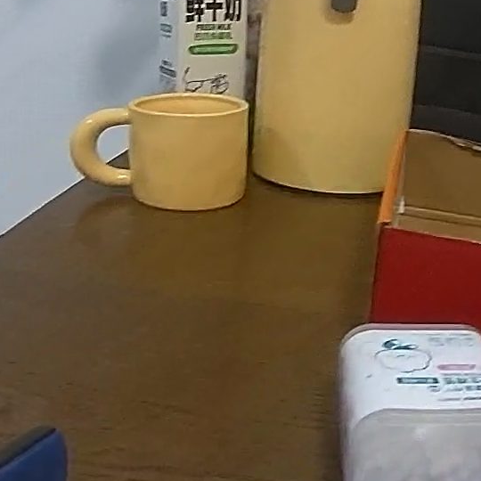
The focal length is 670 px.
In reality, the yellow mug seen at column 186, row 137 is 0.143 m wide.
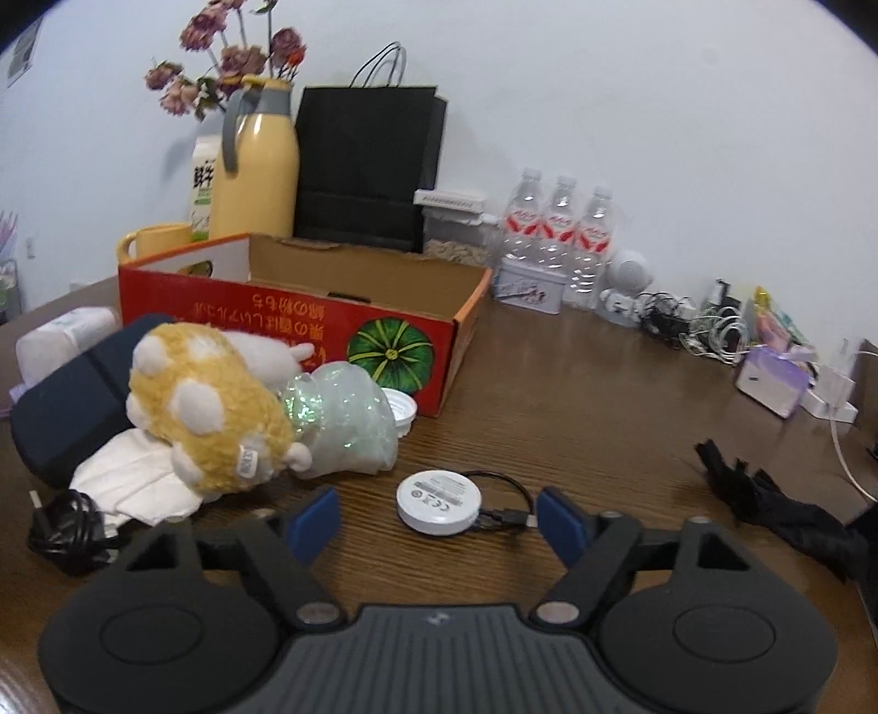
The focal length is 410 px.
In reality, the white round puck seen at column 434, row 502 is 0.039 m wide.
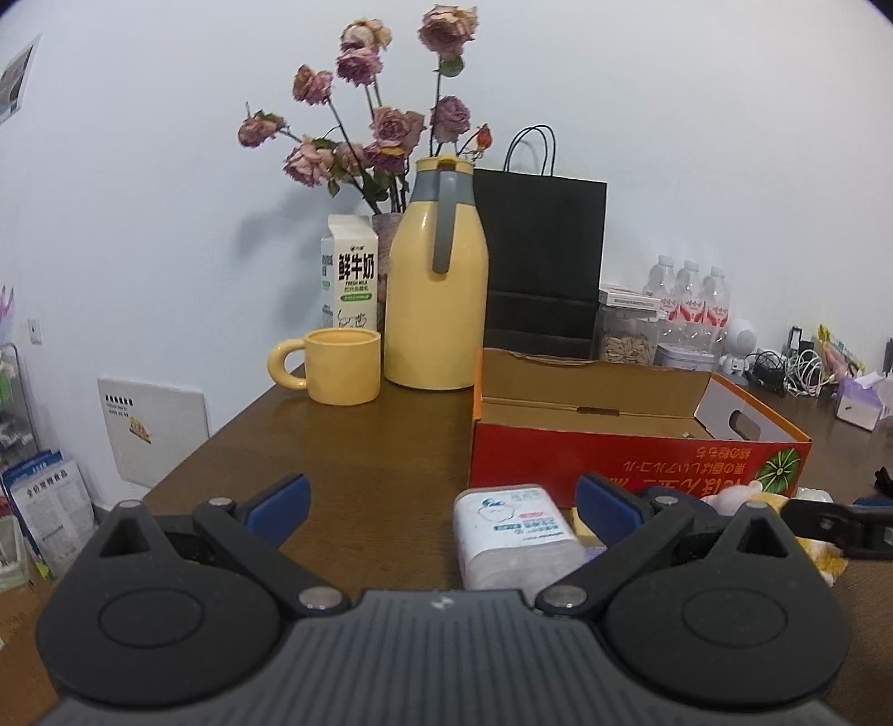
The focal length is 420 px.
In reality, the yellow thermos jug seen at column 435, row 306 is 0.129 m wide.
